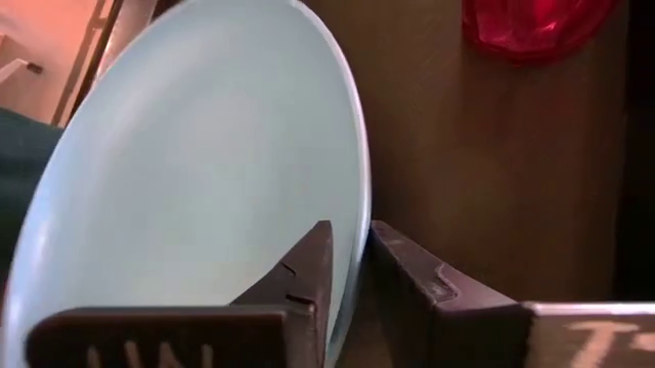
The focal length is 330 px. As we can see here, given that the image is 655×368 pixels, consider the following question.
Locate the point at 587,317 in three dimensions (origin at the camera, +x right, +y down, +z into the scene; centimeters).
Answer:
(2.8, 1.4, 3.5)

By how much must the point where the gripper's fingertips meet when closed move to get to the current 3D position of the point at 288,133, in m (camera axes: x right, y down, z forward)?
(-0.029, -0.042, 0.049)

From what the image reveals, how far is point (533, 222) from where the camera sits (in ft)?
0.480

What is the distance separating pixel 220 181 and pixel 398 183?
0.094 m

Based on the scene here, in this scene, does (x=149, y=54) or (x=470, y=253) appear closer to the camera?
(x=470, y=253)

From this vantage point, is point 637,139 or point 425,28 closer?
point 637,139

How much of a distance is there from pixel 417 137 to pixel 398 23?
0.078m

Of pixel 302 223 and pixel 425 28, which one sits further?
pixel 425 28

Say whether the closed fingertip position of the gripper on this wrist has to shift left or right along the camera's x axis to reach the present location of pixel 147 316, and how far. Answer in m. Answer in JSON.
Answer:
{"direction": "left", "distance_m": 0.029}

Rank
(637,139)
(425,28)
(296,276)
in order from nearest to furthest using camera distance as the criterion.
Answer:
(296,276)
(637,139)
(425,28)

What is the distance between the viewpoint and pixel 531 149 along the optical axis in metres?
0.155

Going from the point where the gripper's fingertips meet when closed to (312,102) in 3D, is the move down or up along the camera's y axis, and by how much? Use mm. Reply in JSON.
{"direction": "up", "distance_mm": 54}

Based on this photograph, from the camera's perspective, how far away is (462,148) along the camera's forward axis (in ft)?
0.542

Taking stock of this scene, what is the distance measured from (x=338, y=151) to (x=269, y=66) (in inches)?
2.56

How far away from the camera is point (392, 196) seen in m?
0.172

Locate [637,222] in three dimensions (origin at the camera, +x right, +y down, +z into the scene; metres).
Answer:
(0.119, 0.015, 0.126)

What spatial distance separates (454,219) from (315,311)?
0.114m

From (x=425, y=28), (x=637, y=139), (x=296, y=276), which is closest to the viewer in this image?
(x=296, y=276)

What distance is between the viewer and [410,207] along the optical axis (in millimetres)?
166

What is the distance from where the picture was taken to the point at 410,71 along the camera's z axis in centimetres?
19.1

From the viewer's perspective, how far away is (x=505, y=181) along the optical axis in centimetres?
15.5

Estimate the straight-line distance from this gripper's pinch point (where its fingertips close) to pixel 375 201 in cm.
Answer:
6.7

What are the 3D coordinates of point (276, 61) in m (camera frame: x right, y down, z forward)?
(-0.024, -0.059, 0.162)

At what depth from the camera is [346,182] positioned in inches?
4.98

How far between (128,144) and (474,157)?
20.1cm

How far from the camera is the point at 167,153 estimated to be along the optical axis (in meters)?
0.196

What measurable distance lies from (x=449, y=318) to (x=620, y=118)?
0.483ft
